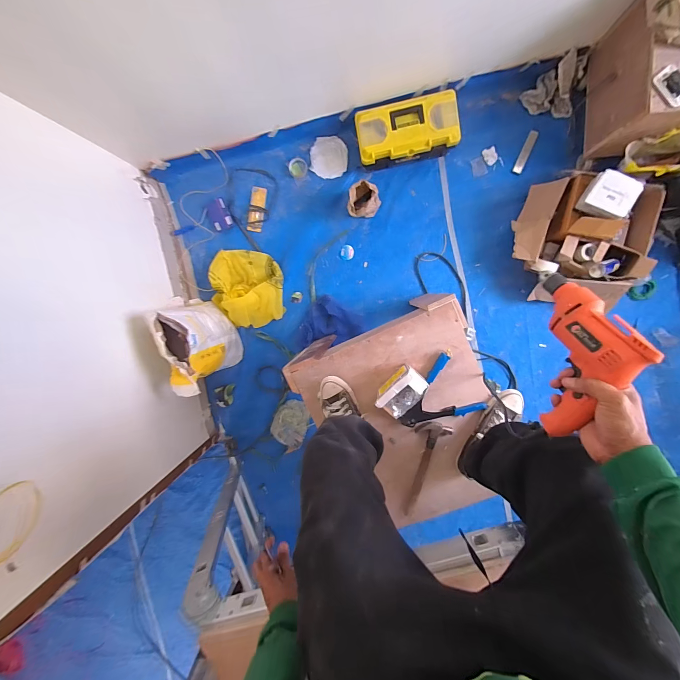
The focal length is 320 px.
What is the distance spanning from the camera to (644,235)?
122.2 centimetres

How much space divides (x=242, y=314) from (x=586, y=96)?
1.636m

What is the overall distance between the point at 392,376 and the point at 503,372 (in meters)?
0.777

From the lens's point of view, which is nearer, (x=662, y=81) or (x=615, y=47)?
(x=662, y=81)

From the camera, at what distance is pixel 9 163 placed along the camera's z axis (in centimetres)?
97.3

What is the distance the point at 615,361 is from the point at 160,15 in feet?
4.971

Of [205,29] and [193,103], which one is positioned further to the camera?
[193,103]

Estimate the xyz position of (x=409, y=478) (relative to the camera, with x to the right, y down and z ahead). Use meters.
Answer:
(0.214, 0.423, 0.996)

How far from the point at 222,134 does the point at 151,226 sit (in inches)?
19.51

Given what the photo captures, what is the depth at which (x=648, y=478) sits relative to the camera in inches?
15.35

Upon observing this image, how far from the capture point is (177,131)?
127.1 centimetres

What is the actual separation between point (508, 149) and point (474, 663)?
163.7cm

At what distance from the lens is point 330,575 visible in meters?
0.434

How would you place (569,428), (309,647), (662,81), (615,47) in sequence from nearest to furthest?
(309,647), (569,428), (662,81), (615,47)

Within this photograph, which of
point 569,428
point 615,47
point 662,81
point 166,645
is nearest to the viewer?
point 569,428

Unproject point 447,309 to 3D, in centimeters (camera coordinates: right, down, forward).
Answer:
(31.0, -8.9, 93.2)

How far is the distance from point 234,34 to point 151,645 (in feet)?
9.908

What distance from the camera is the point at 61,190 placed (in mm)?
1123

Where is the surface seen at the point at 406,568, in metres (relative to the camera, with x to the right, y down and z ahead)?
(0.090, 0.310, 0.441)

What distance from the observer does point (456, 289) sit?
1466mm

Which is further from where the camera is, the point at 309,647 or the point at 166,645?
the point at 166,645

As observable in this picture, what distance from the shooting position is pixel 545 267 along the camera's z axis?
1308mm

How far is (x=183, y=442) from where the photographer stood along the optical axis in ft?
4.971
